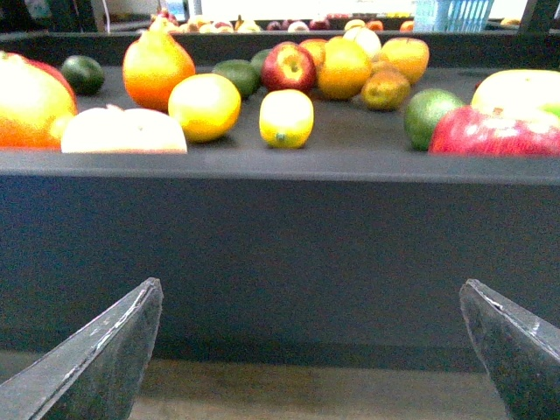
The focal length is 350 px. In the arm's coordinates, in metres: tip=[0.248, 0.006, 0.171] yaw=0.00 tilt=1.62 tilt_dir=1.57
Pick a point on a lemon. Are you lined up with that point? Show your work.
Lemon: pixel (286, 118)
Going straight down, the gripper lands at: (307, 296)
Offset right in the picture ≈ -0.003 m
Offset up in the picture ≈ 0.274 m
Picture right, in the arm's axes = (cos(yaw), sin(yaw)) = (cos(0.00), sin(0.00)) = (1.000, 0.000)
Picture up, in the arm's axes = (-sin(yaw), cos(yaw)) = (0.000, 1.000)
Move = offset right × picture right + offset up × picture up = -0.003 × (1.000, 0.000) + 0.274 × (0.000, 1.000) = (-0.003, 0.274) m
Goal = tip + move = (0.248, 0.006) + (-0.003, 0.274) = (0.245, 0.280) m
Length of the move = √((-0.003)² + 0.274²) = 0.274 m
Lined up (within 0.02 m)? 0.274 ≥ 0.02, so no
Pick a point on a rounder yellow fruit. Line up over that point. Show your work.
Rounder yellow fruit: pixel (203, 107)
Going straight down, the gripper lands at: (307, 296)
Offset right in the picture ≈ -0.088 m
Offset up in the picture ≈ 0.289 m
Picture right, in the arm's axes = (cos(yaw), sin(yaw)) = (cos(0.00), sin(0.00)) = (1.000, 0.000)
Picture up, in the arm's axes = (-sin(yaw), cos(yaw)) = (0.000, 1.000)
Move = offset right × picture right + offset up × picture up = -0.088 × (1.000, 0.000) + 0.289 × (0.000, 1.000) = (-0.088, 0.289) m
Goal = tip + move = (0.248, 0.006) + (-0.088, 0.289) = (0.160, 0.295) m
Length of the move = √((-0.088)² + 0.289²) = 0.302 m
Lined up before moving (within 0.02 m)? 0.302 ≥ 0.02, so no
